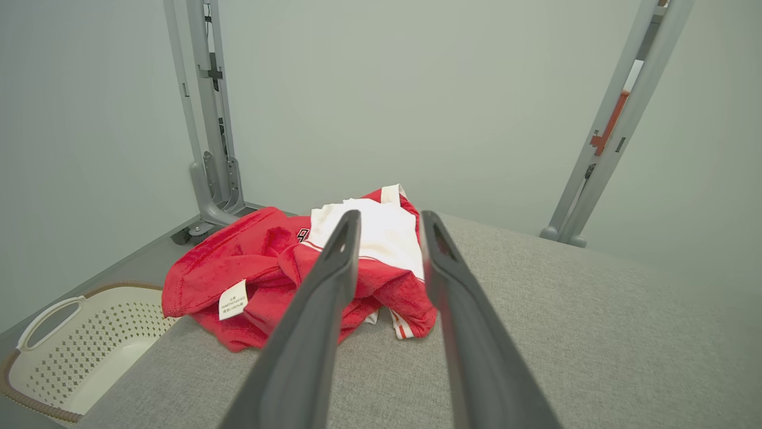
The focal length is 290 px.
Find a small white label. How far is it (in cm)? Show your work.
Pixel: (233, 300)
Endpoints: (218, 301), (247, 298)
Apparent span = √((247 − 218)² + (301 − 298)²) = 29 px
Actual span ≈ 2.8 cm
Distance = focal length × actual span / apparent span = 290 × 2.8 / 29 = 28.0 cm
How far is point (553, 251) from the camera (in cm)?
45.0
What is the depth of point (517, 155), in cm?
71.6
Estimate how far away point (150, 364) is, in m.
0.26
